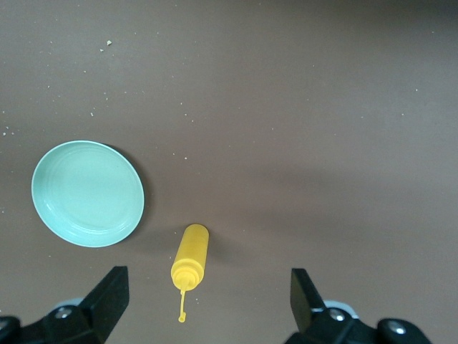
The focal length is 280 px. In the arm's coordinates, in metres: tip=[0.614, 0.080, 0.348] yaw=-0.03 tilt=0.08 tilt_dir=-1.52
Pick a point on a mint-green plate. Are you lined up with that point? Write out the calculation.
Mint-green plate: pixel (88, 196)
Where the gripper would land: (221, 167)
Gap right in the image ≈ -0.249 m
Gap up in the image ≈ -0.049 m
Image right, in the arm's axes = (cos(yaw), sin(yaw)) = (cos(-0.03), sin(-0.03)) = (1.000, -0.030)
Image up, in the arm's axes = (-sin(yaw), cos(yaw)) = (0.030, 1.000)
Move = gap right · image right + gap up · image up = -0.249 · (1.000, -0.030) + (-0.049) · (0.030, 1.000) = (-0.250, -0.042) m
Goal = tip + move = (0.614, 0.080) + (-0.250, -0.042) = (0.364, 0.038) m
Length of the move = √((-0.250)² + (-0.042)²) = 0.254 m
Lined up (within 0.02 m)? 0.254 ≥ 0.02, so no
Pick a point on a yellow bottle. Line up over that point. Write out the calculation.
Yellow bottle: pixel (188, 268)
Where the gripper would land: (221, 167)
Gap right in the image ≈ -0.047 m
Gap up in the image ≈ -0.115 m
Image right, in the arm's axes = (cos(yaw), sin(yaw)) = (cos(-0.03), sin(-0.03)) = (1.000, -0.030)
Image up, in the arm's axes = (-sin(yaw), cos(yaw)) = (0.030, 1.000)
Move = gap right · image right + gap up · image up = -0.047 · (1.000, -0.030) + (-0.115) · (0.030, 1.000) = (-0.050, -0.114) m
Goal = tip + move = (0.614, 0.080) + (-0.050, -0.114) = (0.564, -0.034) m
Length of the move = √((-0.050)² + (-0.114)²) = 0.124 m
Lined up to begin with (within 0.02 m)? 0.124 ≥ 0.02, so no
